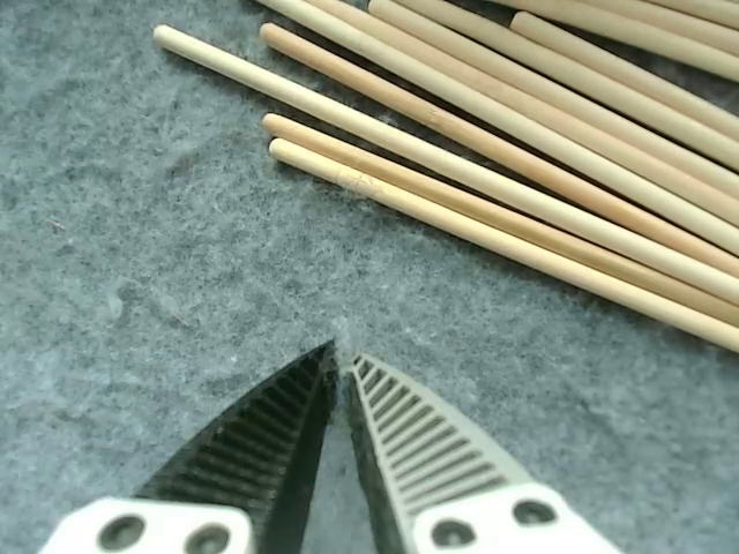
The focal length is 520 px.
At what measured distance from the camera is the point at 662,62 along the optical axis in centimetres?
13.6

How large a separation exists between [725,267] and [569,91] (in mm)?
58

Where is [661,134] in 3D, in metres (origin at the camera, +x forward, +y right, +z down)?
(0.134, 0.075, -0.036)

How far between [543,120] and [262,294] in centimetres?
8.6

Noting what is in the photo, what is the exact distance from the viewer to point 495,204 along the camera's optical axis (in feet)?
0.439

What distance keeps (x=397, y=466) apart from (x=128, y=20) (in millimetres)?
144

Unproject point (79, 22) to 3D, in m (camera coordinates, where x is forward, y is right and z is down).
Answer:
(0.152, -0.084, -0.074)

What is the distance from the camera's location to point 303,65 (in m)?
0.145

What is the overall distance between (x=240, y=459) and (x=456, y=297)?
0.071 m

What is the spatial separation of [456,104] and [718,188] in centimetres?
6.8

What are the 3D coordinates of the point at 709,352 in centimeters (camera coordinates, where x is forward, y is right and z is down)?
(12.9, 8.4, 1.9)

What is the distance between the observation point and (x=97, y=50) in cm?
15.0

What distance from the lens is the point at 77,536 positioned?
0.067 metres

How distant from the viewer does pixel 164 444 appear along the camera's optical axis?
13.9cm

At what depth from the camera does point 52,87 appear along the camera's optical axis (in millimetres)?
150

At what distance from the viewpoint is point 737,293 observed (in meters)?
0.125

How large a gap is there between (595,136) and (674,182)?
0.022m

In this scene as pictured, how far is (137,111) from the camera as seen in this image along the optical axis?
0.147 m
